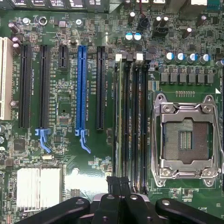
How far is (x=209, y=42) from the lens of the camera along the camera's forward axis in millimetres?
214

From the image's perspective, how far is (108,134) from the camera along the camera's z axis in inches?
7.98

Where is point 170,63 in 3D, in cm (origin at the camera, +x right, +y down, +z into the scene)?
(6.7, -5.5, 21.0)

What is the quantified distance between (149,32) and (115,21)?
4.1 centimetres

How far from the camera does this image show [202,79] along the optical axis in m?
0.205

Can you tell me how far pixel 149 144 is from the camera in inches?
8.01

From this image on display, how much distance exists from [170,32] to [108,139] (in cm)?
14.1

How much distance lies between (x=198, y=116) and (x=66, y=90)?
0.486 feet

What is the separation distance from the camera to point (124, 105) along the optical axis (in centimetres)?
20.4

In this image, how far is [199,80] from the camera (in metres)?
0.205

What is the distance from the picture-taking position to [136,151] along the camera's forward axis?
0.202 meters

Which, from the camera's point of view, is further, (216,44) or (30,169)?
(216,44)

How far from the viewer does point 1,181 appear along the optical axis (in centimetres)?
19.5

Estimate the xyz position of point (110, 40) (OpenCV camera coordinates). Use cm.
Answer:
(-0.2, -8.0, 20.8)

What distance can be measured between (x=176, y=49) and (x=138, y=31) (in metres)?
0.047

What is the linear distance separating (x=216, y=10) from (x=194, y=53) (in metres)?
0.064

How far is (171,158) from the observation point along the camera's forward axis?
0.202m

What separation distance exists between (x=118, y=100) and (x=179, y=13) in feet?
0.402

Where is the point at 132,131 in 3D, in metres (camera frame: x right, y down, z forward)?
(0.022, 0.021, 0.203)
